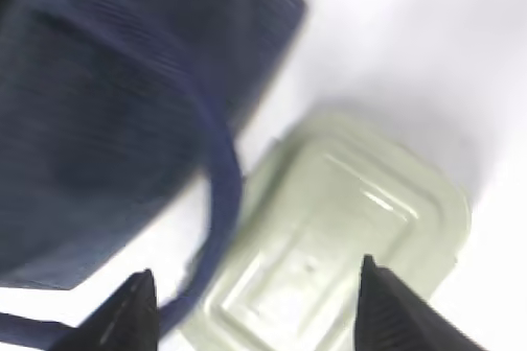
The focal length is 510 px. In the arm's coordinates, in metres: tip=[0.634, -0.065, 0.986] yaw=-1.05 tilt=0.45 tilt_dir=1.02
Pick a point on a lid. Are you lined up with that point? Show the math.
Lid: at (333, 266)
Spot straight below the gripper: (312, 237)
Error right in the image ≈ 0.010 m
Error up in the image ≈ -0.014 m
Image right, in the arm's axes = (cos(yaw), sin(yaw)) = (cos(-1.05), sin(-1.05)) = (0.498, -0.867)
Image up, in the arm's axes = (-sin(yaw), cos(yaw)) = (0.867, 0.498)
Move = error right · image right + error up · image up = 0.010 · (0.498, -0.867) + (-0.014) · (0.867, 0.498) = (-0.007, -0.016) m
Goal = tip + move = (0.634, -0.065) + (-0.007, -0.016) = (0.627, -0.081) m
Length of the move = √((-0.007)² + (-0.016)²) = 0.017 m
Lined up (within 0.02 m)? 0.017 < 0.02, so yes
